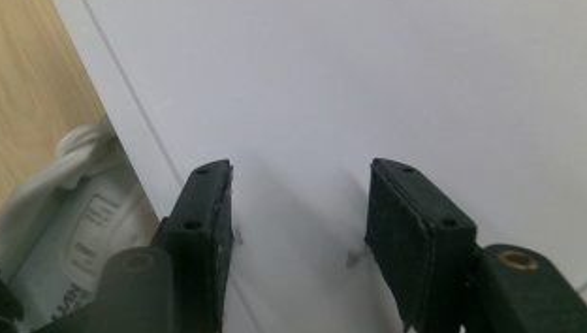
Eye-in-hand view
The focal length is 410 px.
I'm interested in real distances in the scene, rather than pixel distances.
> Can you measure point column 544, row 155 to point column 209, row 102? Reply in plain English.
About 4.6 inches, straight-line.
> Roughly how far is point column 569, row 57 from point column 307, row 100 in the actual scene? Reply in plain English.
It comes to 4.7 inches.
> Estimate the distance from the camera to point column 535, row 117. Reply in plain English.
I'd estimate 6.3 inches.
> What's the distance between point column 535, row 117 and point column 332, row 269? Reply in plain English.
Estimated: 4.2 inches.
> How far away does point column 488, row 294 sit from the point where this was shot? Reply in plain English.
Looks like 2.6 inches.
> Is it point column 544, row 155 or point column 332, row 269 that's closer to the camera? Reply in plain English.
Closer: point column 332, row 269
> Find which of point column 307, row 100 and point column 569, row 57 lies farther from the camera. Reply in plain English.
My answer is point column 569, row 57.
